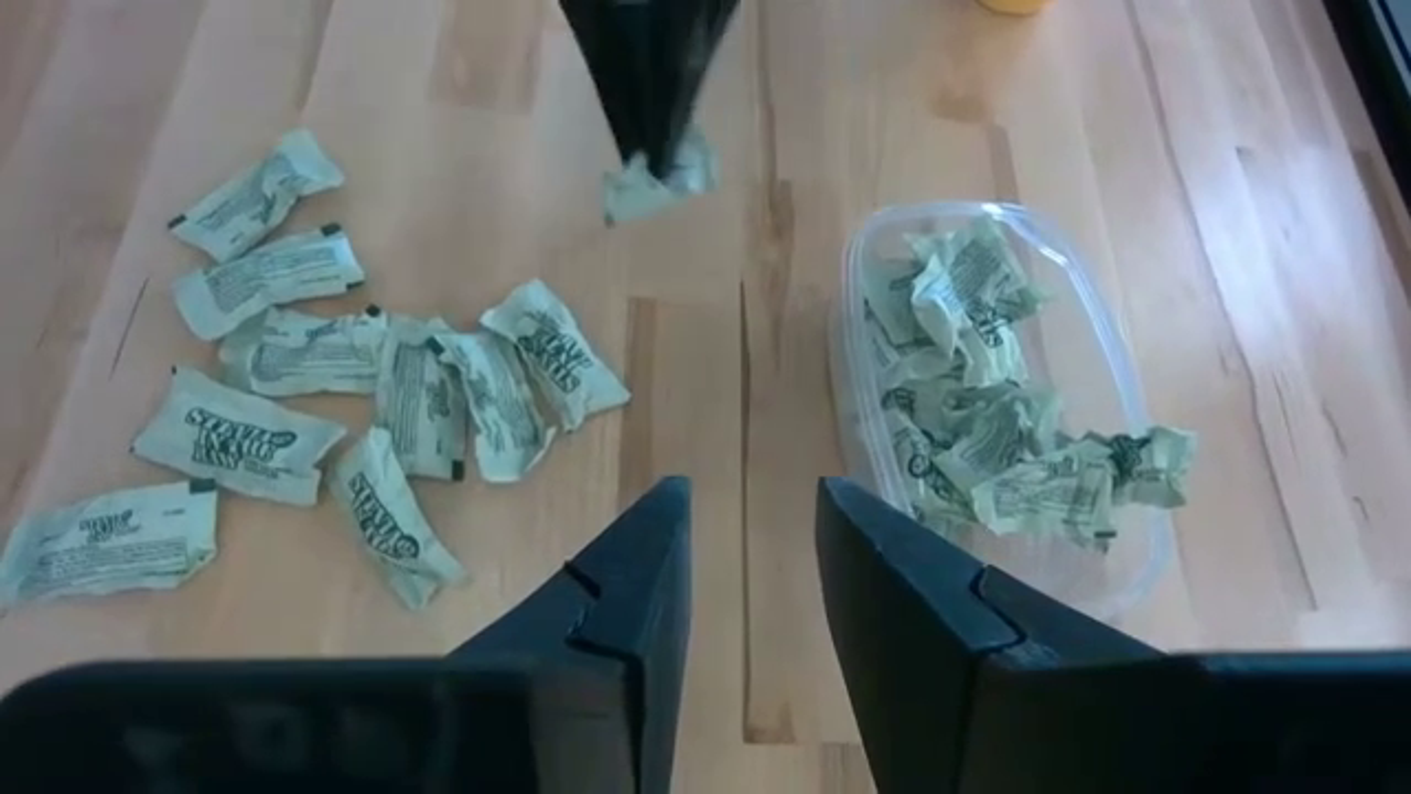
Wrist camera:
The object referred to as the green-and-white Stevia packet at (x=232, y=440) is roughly 54 mm long.
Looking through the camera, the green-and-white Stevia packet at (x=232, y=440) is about 221 mm away.
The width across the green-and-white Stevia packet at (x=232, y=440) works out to 28 mm.
